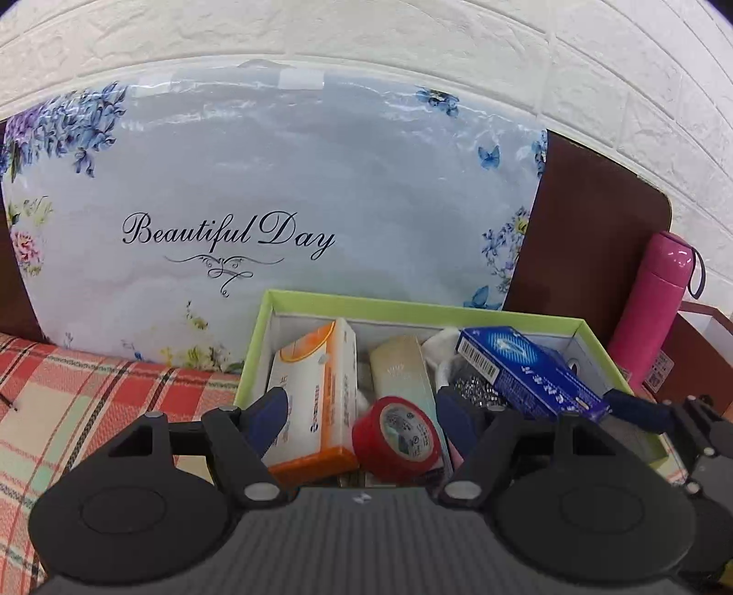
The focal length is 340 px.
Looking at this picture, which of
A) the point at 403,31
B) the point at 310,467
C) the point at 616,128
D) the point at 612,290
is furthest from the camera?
the point at 612,290

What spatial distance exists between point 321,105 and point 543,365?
0.232 m

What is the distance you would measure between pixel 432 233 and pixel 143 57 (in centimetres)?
27.6

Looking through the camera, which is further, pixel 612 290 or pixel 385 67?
pixel 612 290

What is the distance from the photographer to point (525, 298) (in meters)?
0.292

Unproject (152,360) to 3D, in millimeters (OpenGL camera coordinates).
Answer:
(-210, -52, -294)

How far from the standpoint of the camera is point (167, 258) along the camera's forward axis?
0.241m

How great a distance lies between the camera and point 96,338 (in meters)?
0.274

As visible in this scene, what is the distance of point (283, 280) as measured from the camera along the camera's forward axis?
26.2 centimetres

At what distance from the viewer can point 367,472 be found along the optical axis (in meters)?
0.165

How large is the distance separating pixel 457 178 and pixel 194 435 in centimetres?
22.8

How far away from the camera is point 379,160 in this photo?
0.218m

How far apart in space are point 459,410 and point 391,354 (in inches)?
5.47

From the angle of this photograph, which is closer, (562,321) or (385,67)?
(385,67)

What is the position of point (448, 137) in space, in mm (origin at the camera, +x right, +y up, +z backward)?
(61, 121, -211)

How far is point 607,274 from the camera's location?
0.287m

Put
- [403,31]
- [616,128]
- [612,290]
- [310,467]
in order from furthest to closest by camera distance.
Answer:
[612,290] → [616,128] → [403,31] → [310,467]

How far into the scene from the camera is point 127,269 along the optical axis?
0.240m

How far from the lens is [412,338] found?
254 millimetres

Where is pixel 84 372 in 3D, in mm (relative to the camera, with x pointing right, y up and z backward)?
(-274, -63, -249)

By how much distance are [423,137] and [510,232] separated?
106 mm

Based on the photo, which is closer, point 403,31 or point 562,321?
point 403,31

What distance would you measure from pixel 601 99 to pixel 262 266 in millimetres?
342
